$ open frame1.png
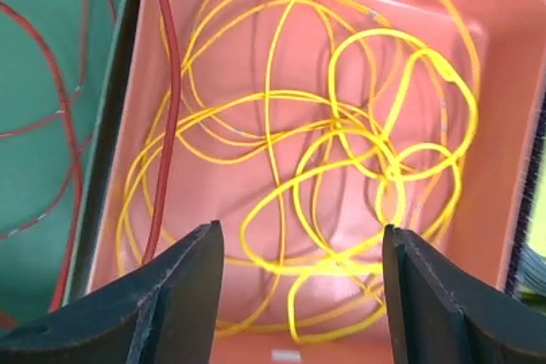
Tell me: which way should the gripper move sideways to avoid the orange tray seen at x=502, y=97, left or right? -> left
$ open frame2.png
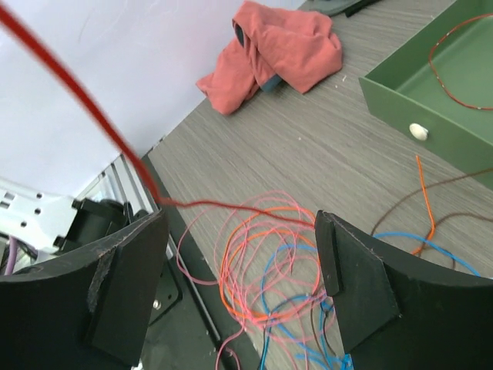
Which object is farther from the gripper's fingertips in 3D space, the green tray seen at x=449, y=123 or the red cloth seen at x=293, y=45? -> the red cloth
